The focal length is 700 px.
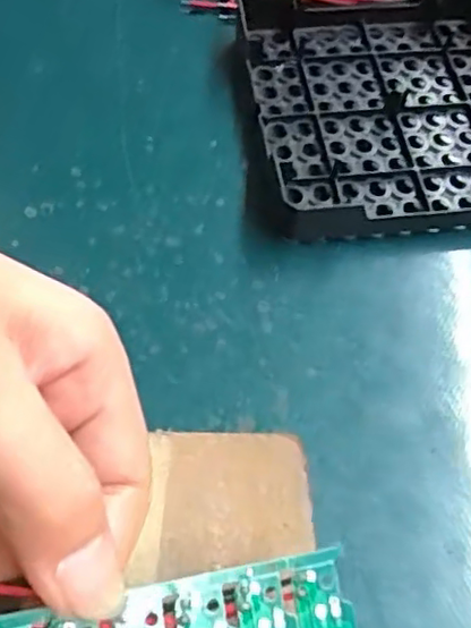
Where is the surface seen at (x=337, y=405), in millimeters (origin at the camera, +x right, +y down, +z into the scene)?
(33, 29, 226)

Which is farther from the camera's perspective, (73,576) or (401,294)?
(401,294)

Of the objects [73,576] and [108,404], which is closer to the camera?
[73,576]

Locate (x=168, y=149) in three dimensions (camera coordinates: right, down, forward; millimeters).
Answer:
(-27, -65, 270)

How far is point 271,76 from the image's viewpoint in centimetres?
28.3

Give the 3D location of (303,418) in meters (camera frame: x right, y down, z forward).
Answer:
(0.022, 0.033, 0.223)

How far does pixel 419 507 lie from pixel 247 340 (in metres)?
0.074

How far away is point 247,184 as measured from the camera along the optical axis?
0.264 metres

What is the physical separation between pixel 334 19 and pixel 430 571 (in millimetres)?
224

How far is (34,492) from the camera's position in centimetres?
14.2

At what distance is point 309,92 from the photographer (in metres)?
0.280

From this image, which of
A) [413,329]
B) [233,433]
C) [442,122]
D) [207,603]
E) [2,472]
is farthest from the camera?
[442,122]

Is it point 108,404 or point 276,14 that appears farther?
point 276,14

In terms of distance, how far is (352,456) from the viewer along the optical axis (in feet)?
0.718

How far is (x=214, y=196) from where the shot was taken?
261 millimetres

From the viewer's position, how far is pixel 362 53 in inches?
11.47

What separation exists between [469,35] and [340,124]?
7.9 centimetres

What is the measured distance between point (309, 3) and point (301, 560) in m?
0.235

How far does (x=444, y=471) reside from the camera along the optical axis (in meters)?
0.218

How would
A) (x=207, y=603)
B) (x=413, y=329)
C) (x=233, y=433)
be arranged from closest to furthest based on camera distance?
(x=207, y=603), (x=233, y=433), (x=413, y=329)

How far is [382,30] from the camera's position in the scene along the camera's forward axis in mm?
297

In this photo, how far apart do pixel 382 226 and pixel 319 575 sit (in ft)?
0.419

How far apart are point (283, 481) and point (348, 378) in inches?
1.63
